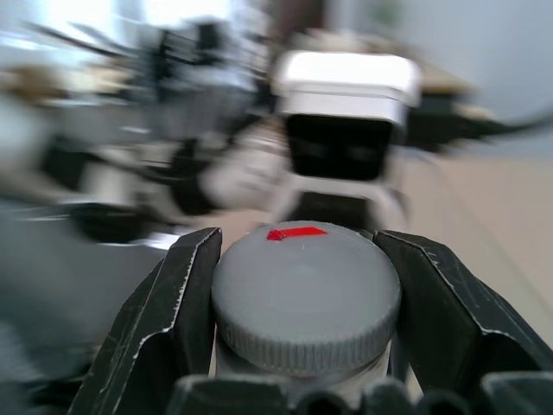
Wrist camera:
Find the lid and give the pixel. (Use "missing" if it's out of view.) 307,295
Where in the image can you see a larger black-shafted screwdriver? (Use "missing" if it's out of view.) missing
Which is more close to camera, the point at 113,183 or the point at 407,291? the point at 407,291
